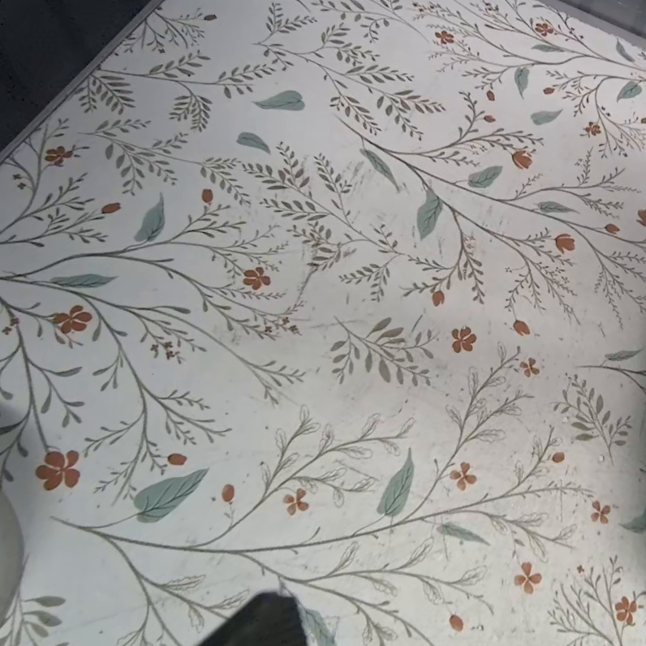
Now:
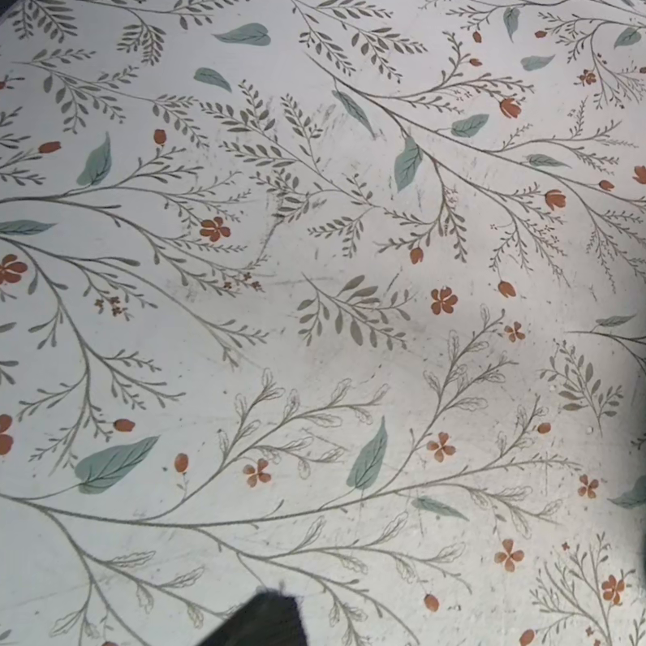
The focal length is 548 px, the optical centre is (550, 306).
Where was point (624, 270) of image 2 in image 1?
[630, 308]
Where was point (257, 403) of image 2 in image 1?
[295, 437]
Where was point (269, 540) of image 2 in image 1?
[307, 564]
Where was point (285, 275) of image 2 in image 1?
[319, 319]
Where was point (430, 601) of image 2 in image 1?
[455, 622]
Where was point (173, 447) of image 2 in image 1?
[220, 479]
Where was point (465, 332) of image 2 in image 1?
[483, 368]
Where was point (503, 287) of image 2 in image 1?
[518, 326]
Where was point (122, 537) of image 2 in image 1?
[176, 562]
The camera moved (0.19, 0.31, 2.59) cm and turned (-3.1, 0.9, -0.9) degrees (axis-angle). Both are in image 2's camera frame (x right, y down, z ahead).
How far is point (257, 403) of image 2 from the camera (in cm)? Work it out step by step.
Same point in image 1: (295, 437)
Lens distortion: small, but non-square pixels can throw off triangulation
Estimated depth ≈ 27.2 cm
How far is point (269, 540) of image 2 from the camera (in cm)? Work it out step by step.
Same point in image 1: (307, 564)
Lens distortion: small, but non-square pixels can throw off triangulation
Estimated depth ≈ 25.2 cm
